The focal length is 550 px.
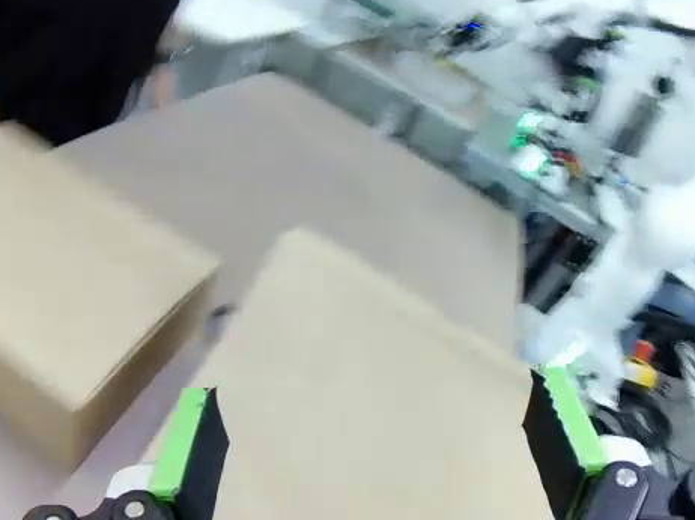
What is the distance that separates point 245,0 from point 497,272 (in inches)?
45.64

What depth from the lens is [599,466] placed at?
9.3 centimetres

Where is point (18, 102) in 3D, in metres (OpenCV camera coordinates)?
(-0.403, -0.191, 0.565)

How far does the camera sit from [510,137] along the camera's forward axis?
229.3 cm

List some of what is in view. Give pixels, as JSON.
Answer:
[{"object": "box", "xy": [363, 409]}]

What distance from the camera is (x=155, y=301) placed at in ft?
1.124

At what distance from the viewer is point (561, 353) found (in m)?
0.918

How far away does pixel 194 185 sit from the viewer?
626 mm

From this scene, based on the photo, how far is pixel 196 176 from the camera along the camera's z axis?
642 millimetres

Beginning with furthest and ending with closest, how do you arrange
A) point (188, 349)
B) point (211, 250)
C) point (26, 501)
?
point (211, 250) > point (188, 349) > point (26, 501)

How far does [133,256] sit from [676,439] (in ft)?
3.513

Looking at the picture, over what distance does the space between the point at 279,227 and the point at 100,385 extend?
38.2 centimetres

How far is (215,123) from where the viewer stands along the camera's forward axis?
762 millimetres

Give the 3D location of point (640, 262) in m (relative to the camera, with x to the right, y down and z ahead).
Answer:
(0.487, 0.005, 0.821)

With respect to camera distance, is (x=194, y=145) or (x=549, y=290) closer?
(x=194, y=145)

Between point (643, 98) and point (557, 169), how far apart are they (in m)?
0.482

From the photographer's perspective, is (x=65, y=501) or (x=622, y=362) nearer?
(x=65, y=501)

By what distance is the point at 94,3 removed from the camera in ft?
1.763
